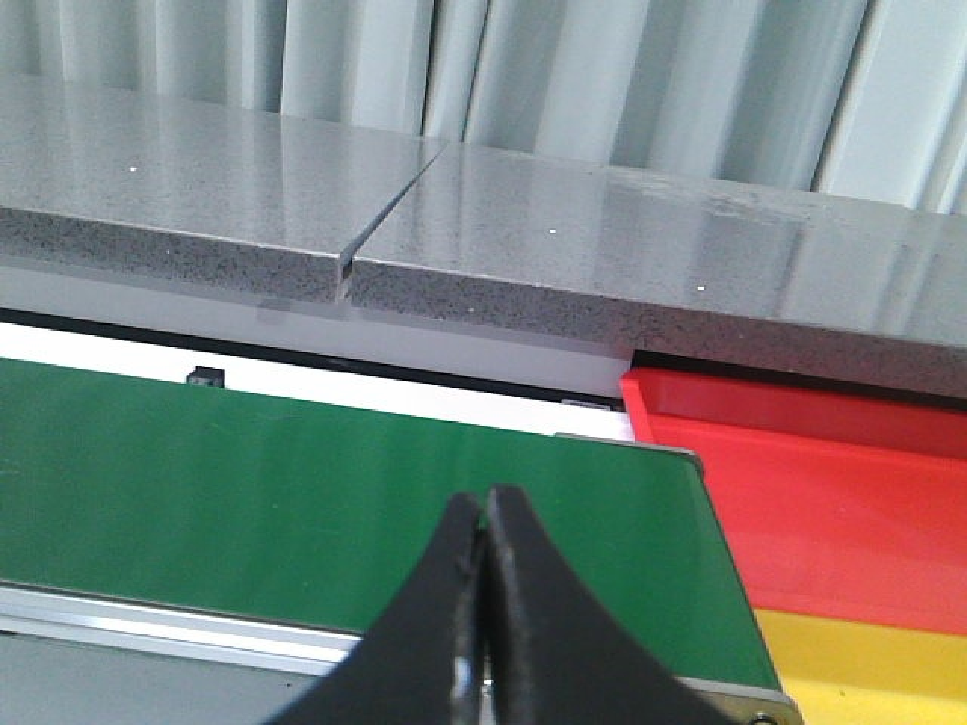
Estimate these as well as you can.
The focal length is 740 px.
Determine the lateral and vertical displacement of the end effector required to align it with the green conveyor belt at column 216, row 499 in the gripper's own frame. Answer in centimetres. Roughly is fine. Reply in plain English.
Aligning the claw with the green conveyor belt at column 216, row 499 in the tool frame takes 11cm to the left and 10cm down.
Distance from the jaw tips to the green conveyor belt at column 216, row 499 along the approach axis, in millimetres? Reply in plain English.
To be level with the green conveyor belt at column 216, row 499, the gripper must still advance 167mm.
